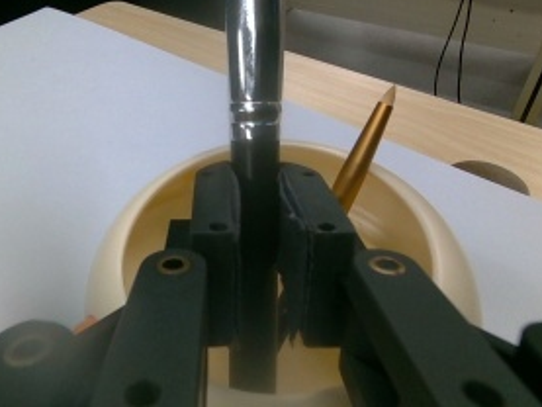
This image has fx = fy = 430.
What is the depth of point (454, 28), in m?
1.237
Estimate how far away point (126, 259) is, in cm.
10.7
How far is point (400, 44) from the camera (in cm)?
147.9
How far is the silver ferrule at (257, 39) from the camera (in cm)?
8.6
